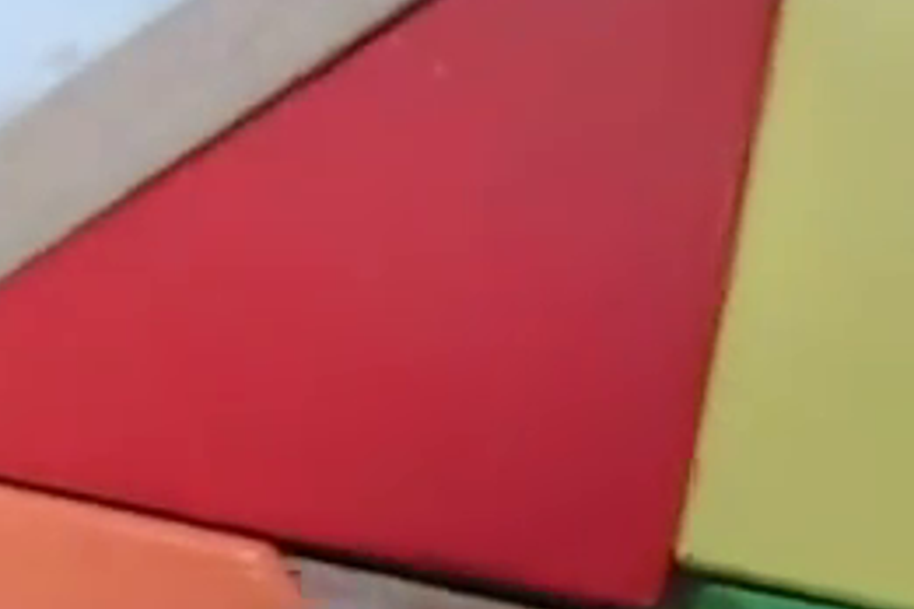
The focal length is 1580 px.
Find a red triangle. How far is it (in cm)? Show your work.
Location: (400, 330)
Endpoints: (303, 85), (642, 599)
Span in pixels = √((642 − 303)² + (599 − 85)²) = 616 px
Actual span ≈ 4.8 cm
Distance from the camera = focal length × actual span / span in pixels = 1580 × 4.8 / 616 = 12.3 cm
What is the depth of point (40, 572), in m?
0.124
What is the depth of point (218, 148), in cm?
12.3
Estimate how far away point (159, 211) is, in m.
0.123
